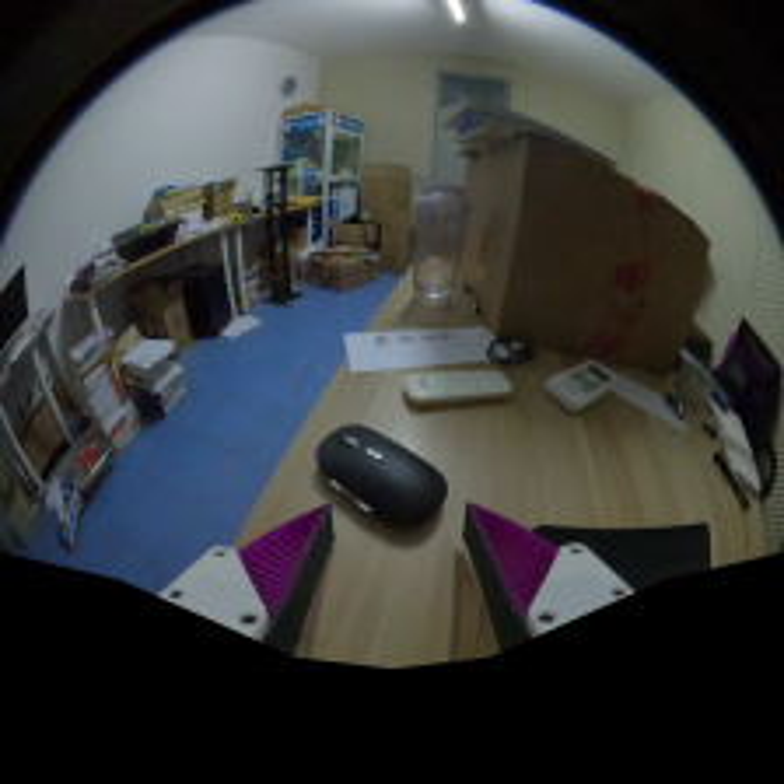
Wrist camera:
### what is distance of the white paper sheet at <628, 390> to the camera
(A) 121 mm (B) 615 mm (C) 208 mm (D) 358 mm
D

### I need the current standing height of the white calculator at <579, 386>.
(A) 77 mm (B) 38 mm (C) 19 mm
C

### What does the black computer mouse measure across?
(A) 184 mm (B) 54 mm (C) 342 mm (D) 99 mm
B

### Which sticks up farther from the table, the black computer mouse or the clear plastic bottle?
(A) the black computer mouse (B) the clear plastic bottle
B

